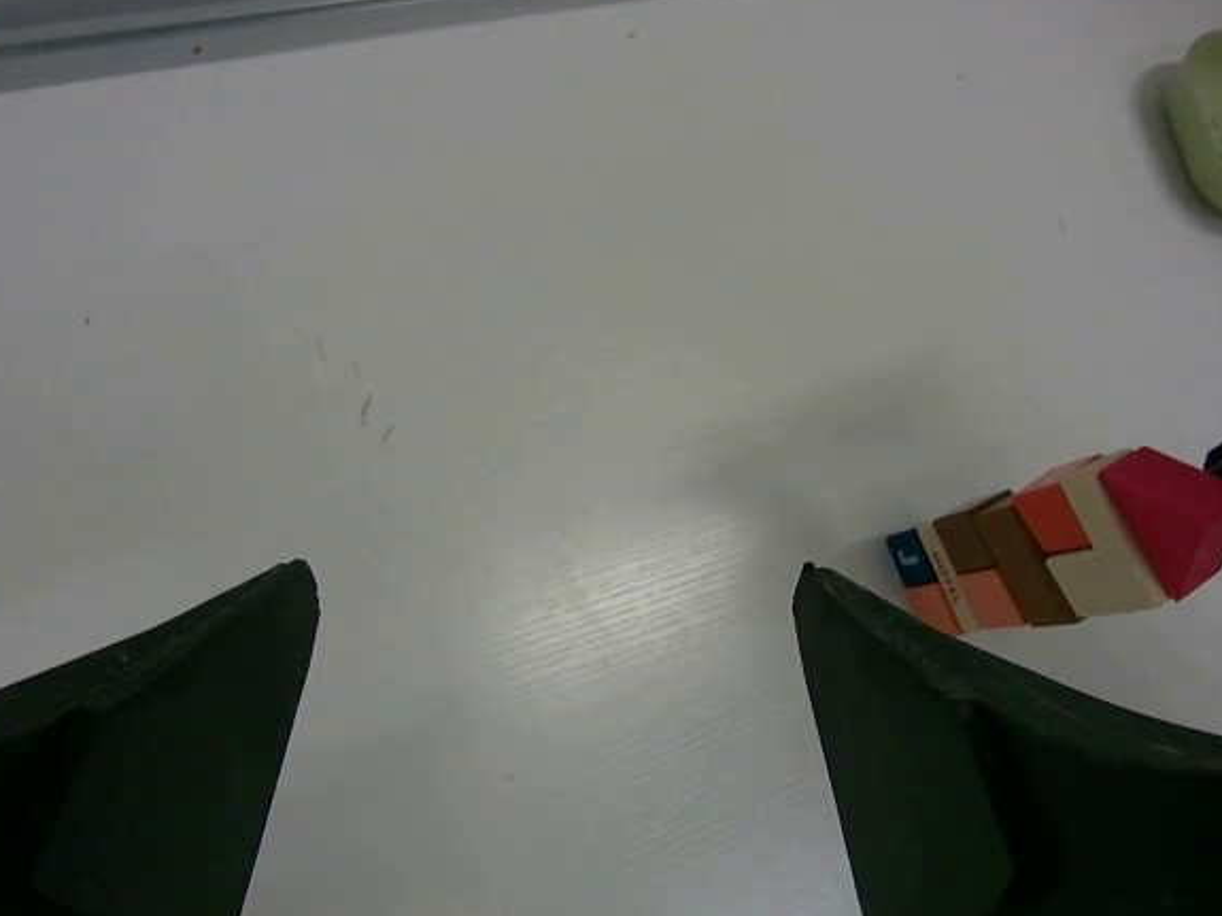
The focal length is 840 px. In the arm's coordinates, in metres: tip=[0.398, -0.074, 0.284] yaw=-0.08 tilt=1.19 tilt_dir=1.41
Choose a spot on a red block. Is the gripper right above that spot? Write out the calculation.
Red block: at (1184, 513)
Spot straight below the gripper: (468, 692)
Error right in the image ~ 0.254 m
Error up in the image ~ 0.053 m
Image right, in the arm's axes = (cos(yaw), sin(yaw)) = (cos(-0.08), sin(-0.08)) = (0.997, -0.080)
Image up, in the arm's axes = (-sin(yaw), cos(yaw)) = (0.080, 0.997)
Move = error right * image right + error up * image up = 0.254 * (0.997, -0.080) + 0.053 * (0.080, 0.997) = (0.257, 0.033) m
Target = tip + move = (0.398, -0.074) + (0.257, 0.033) = (0.655, -0.041) m
Distance to move = sqrt(0.257**2 + 0.033**2) = 0.259 m
Lined up (within 0.02 m)? 0.259 >= 0.02, so no
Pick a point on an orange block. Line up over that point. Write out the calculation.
Orange block: at (991, 598)
Spot straight below the gripper: (468, 692)
Error right in the image ~ 0.251 m
Error up in the image ~ 0.042 m
Image right, in the arm's axes = (cos(yaw), sin(yaw)) = (cos(-0.08), sin(-0.08)) = (0.997, -0.080)
Image up, in the arm's axes = (-sin(yaw), cos(yaw)) = (0.080, 0.997)
Move = error right * image right + error up * image up = 0.251 * (0.997, -0.080) + 0.042 * (0.080, 0.997) = (0.254, 0.022) m
Target = tip + move = (0.398, -0.074) + (0.254, 0.022) = (0.652, -0.052) m
Distance to move = sqrt(0.254**2 + 0.022**2) = 0.255 m
Lined up before the move (within 0.02 m)? 0.255 >= 0.02, so no
